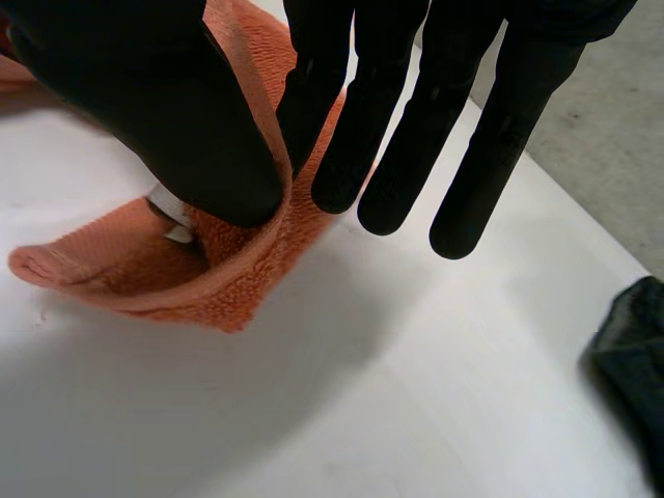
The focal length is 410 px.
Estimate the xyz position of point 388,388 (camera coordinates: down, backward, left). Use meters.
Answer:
(0.055, -0.157, -0.023)

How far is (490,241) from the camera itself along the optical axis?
0.299 metres

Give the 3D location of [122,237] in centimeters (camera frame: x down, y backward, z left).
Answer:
(-0.3, -13.7, 6.9)

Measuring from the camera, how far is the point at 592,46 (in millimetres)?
534

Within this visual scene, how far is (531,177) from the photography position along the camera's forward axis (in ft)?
1.677

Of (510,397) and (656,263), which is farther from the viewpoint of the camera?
(656,263)

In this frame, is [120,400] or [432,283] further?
[432,283]

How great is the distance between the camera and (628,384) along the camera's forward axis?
21.7 cm

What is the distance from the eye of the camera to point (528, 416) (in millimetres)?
192

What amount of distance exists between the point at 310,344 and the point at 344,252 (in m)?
0.059

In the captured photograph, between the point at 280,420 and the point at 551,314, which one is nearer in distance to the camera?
the point at 280,420

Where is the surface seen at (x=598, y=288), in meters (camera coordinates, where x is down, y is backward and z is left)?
(0.039, -0.365, -0.243)

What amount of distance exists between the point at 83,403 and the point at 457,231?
0.112 m

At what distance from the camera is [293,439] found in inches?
4.90

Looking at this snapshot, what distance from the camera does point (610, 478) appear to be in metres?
0.196

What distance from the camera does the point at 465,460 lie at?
0.155 m

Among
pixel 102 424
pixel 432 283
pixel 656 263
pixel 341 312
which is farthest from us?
pixel 656 263

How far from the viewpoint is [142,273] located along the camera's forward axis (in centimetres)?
13.3

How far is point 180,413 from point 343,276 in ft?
0.307

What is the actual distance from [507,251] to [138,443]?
0.276 meters

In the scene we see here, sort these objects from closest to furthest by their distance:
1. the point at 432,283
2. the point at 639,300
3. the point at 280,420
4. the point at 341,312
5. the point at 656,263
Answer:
the point at 280,420, the point at 341,312, the point at 432,283, the point at 639,300, the point at 656,263

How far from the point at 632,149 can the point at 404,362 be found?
544 millimetres

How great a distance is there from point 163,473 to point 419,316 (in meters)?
0.130
